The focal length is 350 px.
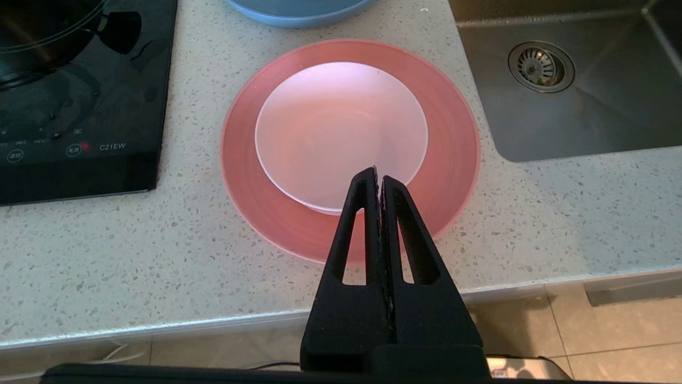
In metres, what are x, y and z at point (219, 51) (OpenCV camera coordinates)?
(-0.105, -0.123, 0.294)

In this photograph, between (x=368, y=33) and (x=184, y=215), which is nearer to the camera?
(x=184, y=215)

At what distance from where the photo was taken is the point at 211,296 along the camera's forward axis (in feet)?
0.73

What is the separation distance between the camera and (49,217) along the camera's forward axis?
245mm

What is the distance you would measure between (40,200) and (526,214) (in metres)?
0.35

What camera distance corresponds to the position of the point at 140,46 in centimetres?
29.6

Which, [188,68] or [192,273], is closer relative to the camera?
[192,273]

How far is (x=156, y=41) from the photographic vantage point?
0.973 feet

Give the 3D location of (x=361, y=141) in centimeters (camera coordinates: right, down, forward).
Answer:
(1.3, -3.9, 24.5)

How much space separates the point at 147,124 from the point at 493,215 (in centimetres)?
27.1

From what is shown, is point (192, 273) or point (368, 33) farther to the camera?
point (368, 33)

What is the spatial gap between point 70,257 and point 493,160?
0.32 m

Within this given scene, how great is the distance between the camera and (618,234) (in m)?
0.24

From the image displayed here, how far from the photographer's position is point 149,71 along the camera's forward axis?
0.937 ft

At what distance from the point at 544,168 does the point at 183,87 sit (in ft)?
0.97

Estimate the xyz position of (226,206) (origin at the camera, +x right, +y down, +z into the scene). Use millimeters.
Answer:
(-83, 7, 248)

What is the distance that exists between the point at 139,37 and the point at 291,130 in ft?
0.58

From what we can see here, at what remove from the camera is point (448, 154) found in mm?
255

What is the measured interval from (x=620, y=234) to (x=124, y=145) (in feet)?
1.21

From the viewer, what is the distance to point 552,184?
0.26m

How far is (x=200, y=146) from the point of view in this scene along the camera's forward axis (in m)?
0.26
